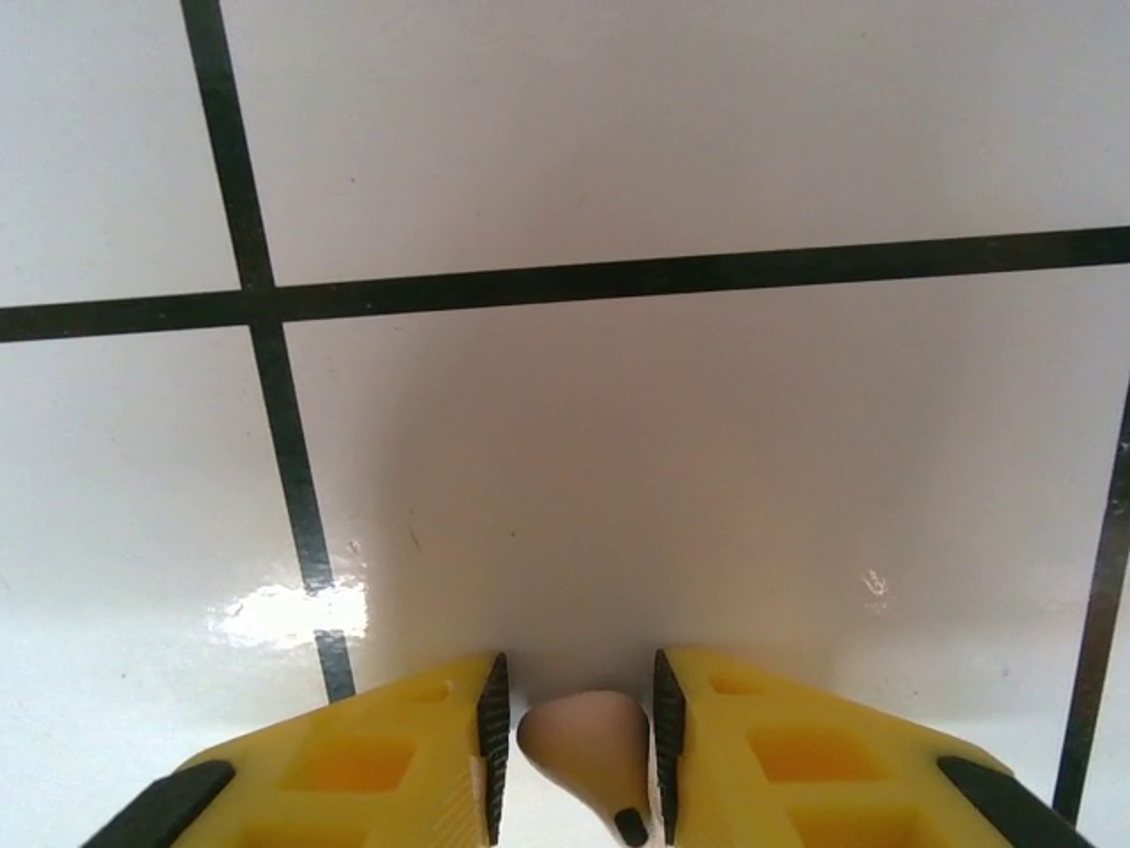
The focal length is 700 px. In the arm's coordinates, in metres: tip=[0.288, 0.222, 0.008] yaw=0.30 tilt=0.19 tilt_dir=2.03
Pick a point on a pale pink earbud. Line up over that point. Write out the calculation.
Pale pink earbud: pixel (587, 757)
Going straight down, the gripper lands at: (579, 688)
Offset right in the picture ≈ 0.001 m
Offset up in the picture ≈ -0.006 m
Picture right, in the arm's axes = (cos(yaw), sin(yaw)) = (cos(0.30), sin(0.30)) = (0.955, 0.296)
Picture up, in the arm's axes = (-sin(yaw), cos(yaw)) = (-0.296, 0.955)
Move = offset right * picture right + offset up * picture up = 0.001 * (0.955, 0.296) + (-0.006) * (-0.296, 0.955) = (0.003, -0.005) m
New position = tip + move = (0.288, 0.222) + (0.003, -0.005) = (0.291, 0.217) m
Length of the move = sqrt(0.003^2 + (-0.005)^2) = 0.006 m
Lined up already (within 0.02 m)? 0.006 < 0.02, so yes
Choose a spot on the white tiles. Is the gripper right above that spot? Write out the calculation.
White tiles: pixel (705, 442)
Going straight down, the gripper lands at: (579, 688)
Offset right in the picture ≈ 0.015 m
Offset up in the picture ≈ 0.035 m
Picture right, in the arm's axes = (cos(yaw), sin(yaw)) = (cos(0.30), sin(0.30)) = (0.955, 0.296)
Picture up, in the arm's axes = (-sin(yaw), cos(yaw)) = (-0.296, 0.955)
Move = offset right * picture right + offset up * picture up = 0.015 * (0.955, 0.296) + 0.035 * (-0.296, 0.955) = (0.004, 0.038) m
New position = tip + move = (0.288, 0.222) + (0.004, 0.038) = (0.292, 0.260) m
Length of the move = sqrt(0.004^2 + 0.038^2) = 0.038 m
Lined up (within 0.02 m)? 0.038 >= 0.02, so no
